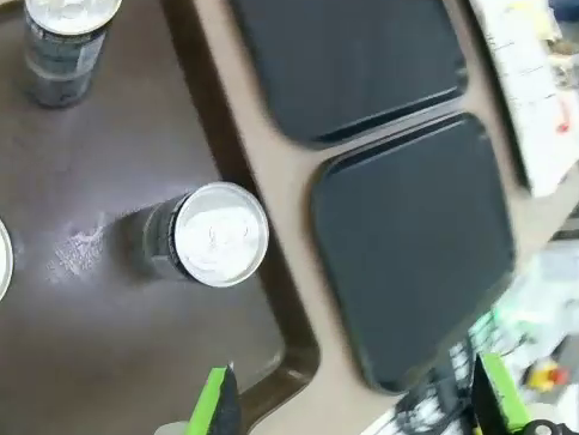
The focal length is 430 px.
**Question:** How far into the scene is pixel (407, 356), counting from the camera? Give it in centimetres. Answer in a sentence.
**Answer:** The camera sees pixel (407, 356) at a depth of 47 cm.

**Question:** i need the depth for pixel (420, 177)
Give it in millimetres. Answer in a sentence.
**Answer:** Along the camera's viewing axis, pixel (420, 177) is 493 mm out.

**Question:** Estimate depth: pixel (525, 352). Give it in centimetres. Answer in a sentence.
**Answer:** In camera coordinates, pixel (525, 352) has a depth of 87 cm.

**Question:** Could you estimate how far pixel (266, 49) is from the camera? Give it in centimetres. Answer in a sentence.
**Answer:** Seen from the camera, pixel (266, 49) lies at a depth of 38 cm.

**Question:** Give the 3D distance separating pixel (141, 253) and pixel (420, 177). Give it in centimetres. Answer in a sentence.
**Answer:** Pixel (141, 253) and pixel (420, 177) are 33 cm apart.

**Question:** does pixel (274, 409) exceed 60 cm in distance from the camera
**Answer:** No

